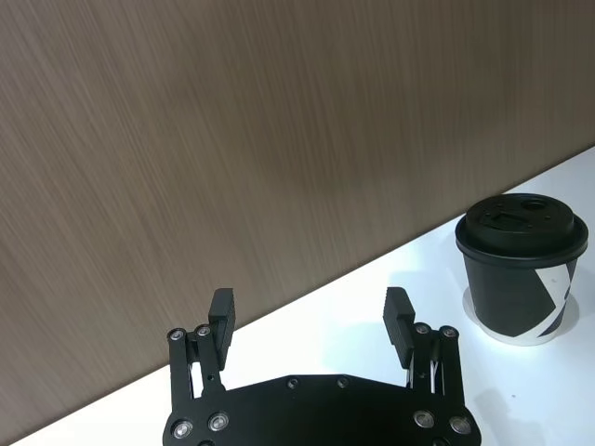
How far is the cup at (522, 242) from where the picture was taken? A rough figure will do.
Its depth is about 256 millimetres.
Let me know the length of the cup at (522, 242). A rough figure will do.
Roughly 125 millimetres at its longest.
